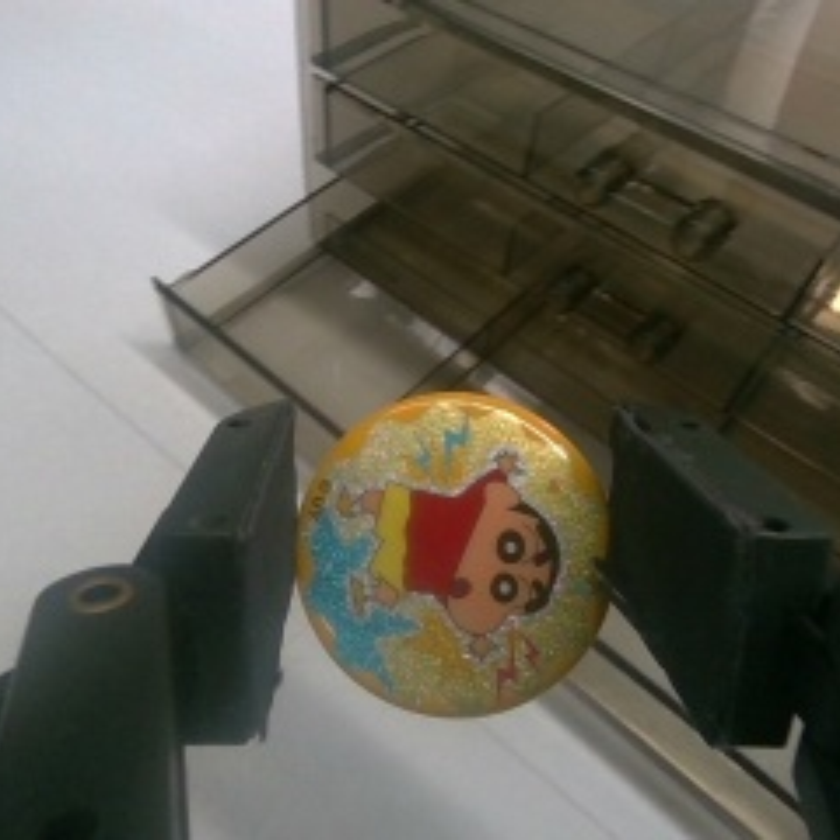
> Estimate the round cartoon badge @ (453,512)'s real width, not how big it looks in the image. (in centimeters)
3.6cm
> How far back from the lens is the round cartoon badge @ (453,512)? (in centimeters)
8.7cm
